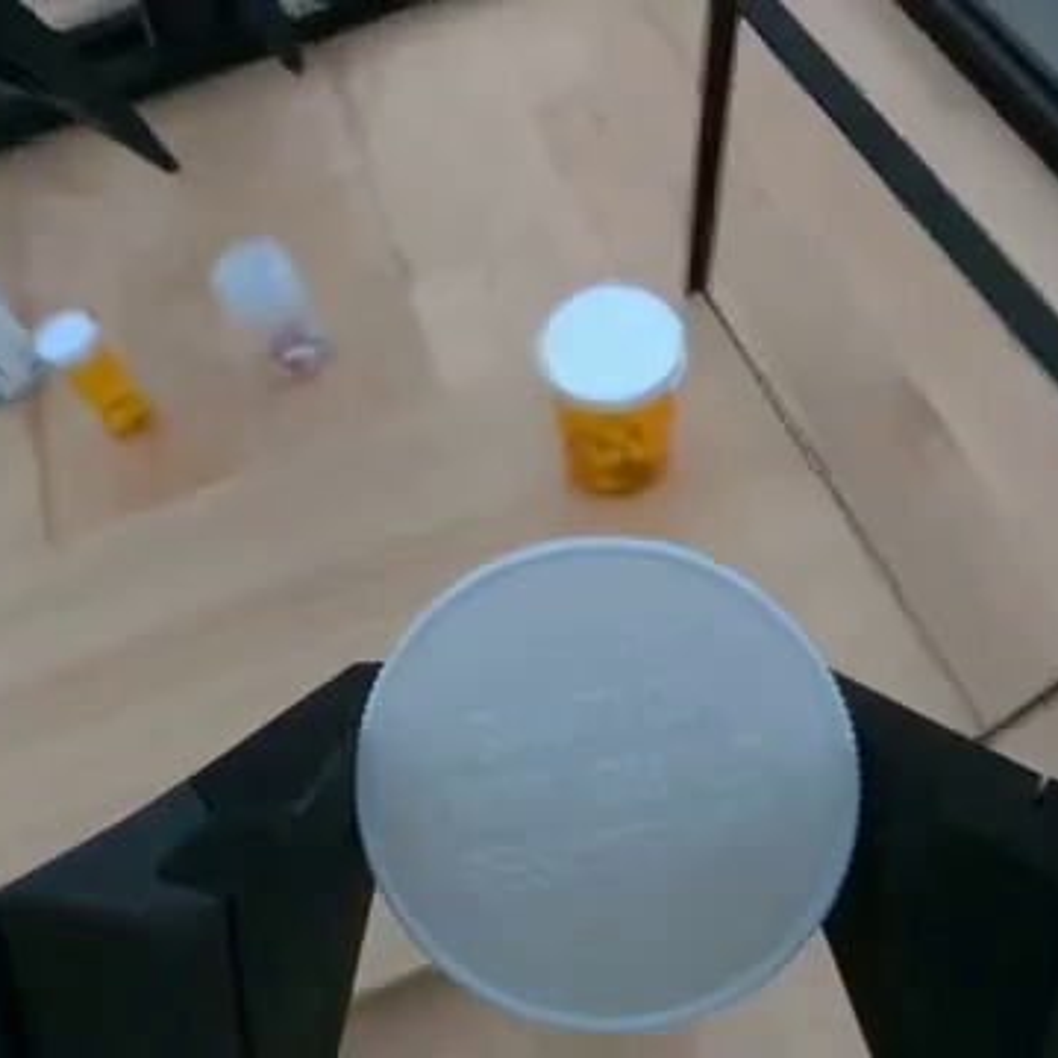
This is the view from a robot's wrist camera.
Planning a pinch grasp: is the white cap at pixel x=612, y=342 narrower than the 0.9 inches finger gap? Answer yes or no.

No

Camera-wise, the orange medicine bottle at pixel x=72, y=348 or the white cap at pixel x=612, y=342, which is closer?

The white cap

